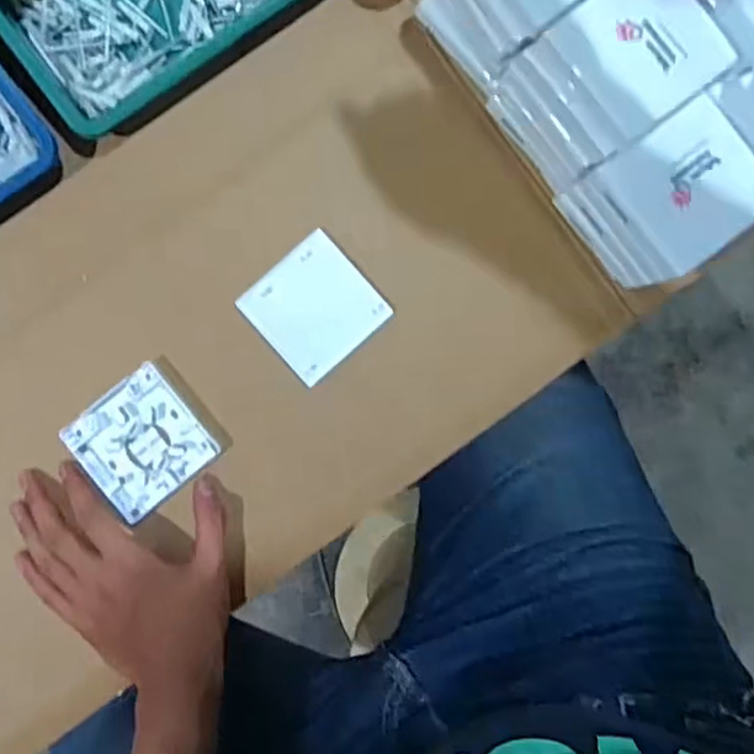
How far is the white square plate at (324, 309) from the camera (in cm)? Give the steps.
Edges: (272, 349), (360, 271)
True span ≈ 9.0 cm
Span in the image = √((360 − 272)² + (349 − 271)²) = 118 px
Focal length ≈ 710 px
Depth = focal length × true span / span in the image = 710 × 9.0 / 118 = 54.2 cm
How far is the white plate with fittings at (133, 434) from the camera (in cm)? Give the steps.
Edges: (92, 482), (195, 400)
True span ≈ 9.9 cm
Span in the image = √((195 − 92)² + (482 − 400)²) = 132 px
Depth = focal length × true span / span in the image = 710 × 9.9 / 132 = 53.2 cm
